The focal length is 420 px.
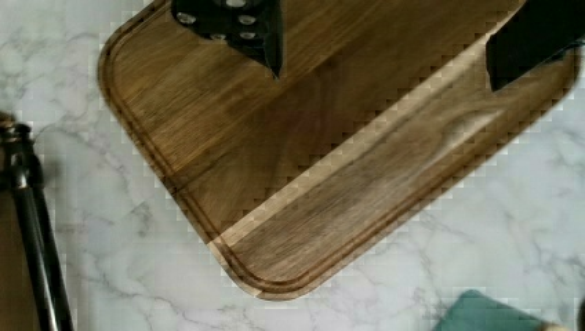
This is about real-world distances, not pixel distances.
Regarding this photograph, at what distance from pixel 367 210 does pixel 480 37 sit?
189 mm

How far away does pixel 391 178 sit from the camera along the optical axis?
38.8 cm

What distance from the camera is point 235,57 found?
412mm

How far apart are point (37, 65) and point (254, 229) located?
28.1 cm

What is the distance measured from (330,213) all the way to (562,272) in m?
0.212

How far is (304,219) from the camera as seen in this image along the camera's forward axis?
1.272 ft

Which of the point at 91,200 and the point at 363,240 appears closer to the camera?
the point at 363,240

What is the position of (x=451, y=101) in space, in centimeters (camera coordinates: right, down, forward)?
(14.0, -5.5, 39.1)

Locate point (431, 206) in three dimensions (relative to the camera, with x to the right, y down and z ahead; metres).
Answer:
(0.122, 0.042, 0.392)

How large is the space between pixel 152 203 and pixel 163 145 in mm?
57

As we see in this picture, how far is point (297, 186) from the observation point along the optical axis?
39.1 cm

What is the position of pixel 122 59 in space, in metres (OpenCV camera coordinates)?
(-0.176, -0.100, 0.425)

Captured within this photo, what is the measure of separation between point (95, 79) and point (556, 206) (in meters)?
0.456

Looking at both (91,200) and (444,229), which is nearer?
(444,229)

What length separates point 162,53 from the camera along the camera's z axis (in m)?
0.421

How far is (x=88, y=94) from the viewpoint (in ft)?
1.404

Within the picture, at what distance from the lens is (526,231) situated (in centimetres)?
38.5

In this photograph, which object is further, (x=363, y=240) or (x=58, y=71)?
(x=58, y=71)

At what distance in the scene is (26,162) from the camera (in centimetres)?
34.2

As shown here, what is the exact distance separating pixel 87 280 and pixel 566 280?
44.0 cm

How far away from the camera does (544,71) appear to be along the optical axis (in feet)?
1.290
